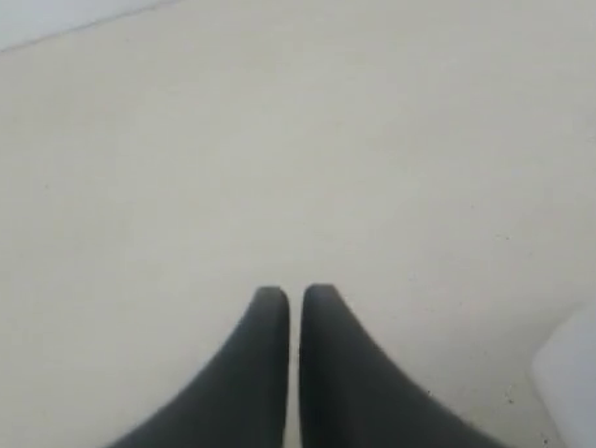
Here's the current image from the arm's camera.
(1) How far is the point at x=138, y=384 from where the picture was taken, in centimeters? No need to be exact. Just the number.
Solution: 43
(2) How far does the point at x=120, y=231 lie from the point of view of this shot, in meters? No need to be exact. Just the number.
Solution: 0.47
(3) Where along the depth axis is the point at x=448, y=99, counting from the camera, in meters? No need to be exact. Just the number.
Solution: 0.47
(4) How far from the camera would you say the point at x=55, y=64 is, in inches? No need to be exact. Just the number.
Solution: 21
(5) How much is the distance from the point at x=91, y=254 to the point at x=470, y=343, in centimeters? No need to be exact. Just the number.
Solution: 27
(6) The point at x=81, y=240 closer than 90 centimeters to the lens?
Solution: yes
